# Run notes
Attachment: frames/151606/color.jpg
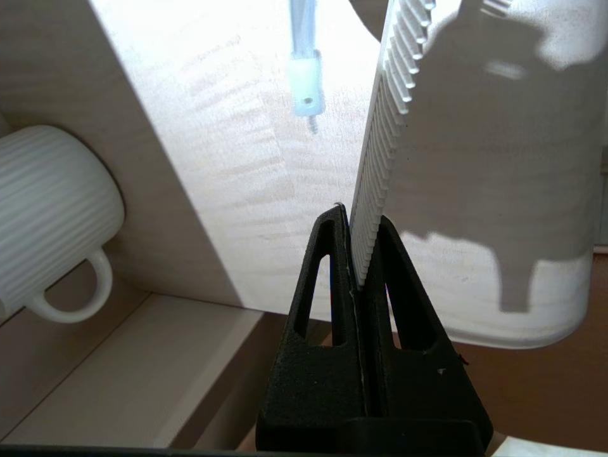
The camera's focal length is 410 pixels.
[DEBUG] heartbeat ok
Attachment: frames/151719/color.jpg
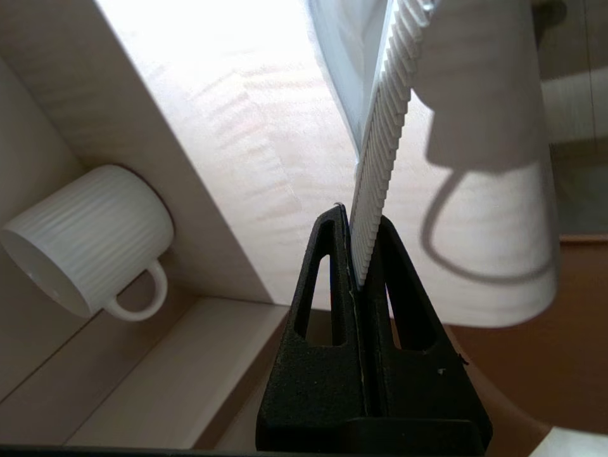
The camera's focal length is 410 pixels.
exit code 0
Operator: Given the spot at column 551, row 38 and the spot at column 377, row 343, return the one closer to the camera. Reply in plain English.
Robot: The spot at column 377, row 343 is nearer the lens.
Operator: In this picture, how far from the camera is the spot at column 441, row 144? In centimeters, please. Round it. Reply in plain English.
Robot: Depth: 19 centimeters.
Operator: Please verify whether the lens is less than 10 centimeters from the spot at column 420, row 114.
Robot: no
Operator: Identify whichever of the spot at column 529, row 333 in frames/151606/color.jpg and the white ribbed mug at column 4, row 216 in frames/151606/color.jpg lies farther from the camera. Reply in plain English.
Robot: My answer is the white ribbed mug at column 4, row 216 in frames/151606/color.jpg.
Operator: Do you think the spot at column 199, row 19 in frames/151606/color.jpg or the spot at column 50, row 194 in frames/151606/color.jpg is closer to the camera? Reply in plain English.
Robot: The spot at column 199, row 19 in frames/151606/color.jpg is in front.
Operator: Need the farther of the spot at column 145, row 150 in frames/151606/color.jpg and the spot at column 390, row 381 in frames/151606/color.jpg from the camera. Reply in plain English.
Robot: The spot at column 145, row 150 in frames/151606/color.jpg is the farther one.
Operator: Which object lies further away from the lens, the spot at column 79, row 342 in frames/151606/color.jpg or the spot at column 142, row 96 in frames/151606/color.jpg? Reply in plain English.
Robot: The spot at column 79, row 342 in frames/151606/color.jpg lies farther out.
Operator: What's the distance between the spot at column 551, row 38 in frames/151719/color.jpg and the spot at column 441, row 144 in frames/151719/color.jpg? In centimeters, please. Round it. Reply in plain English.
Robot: The distance is about 81 centimeters.
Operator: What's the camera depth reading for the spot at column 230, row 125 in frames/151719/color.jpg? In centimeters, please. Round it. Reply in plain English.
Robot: 26 centimeters.
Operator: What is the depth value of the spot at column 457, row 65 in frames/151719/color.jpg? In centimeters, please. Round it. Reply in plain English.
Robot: I'd say 18 centimeters.
